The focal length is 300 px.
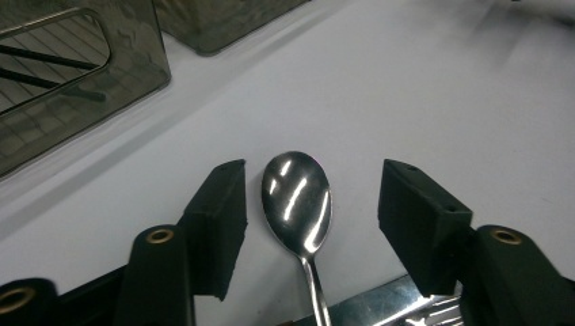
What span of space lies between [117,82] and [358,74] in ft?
0.540

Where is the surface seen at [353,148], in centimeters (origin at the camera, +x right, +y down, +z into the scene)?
(4.0, -0.9, 18.1)

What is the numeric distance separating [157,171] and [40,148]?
60 millimetres

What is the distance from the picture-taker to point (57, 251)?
128 millimetres

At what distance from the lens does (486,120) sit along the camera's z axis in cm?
21.0

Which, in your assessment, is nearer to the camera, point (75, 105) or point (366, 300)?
point (366, 300)

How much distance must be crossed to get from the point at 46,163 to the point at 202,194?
5.08 inches

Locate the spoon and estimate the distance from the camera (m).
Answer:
(299, 197), 0.145 m

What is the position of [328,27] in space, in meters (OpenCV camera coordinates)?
(0.037, -0.121, 0.262)

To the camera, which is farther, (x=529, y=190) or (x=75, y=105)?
(x=529, y=190)

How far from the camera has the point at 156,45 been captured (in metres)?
0.174

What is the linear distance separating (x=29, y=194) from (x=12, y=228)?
0.018m

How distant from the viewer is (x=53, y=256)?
0.127m

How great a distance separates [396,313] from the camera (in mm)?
123

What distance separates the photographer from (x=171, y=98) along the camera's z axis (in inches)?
7.51

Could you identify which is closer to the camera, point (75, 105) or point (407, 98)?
point (75, 105)

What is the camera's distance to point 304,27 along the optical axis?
25.8cm

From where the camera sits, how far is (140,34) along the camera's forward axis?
6.36 inches
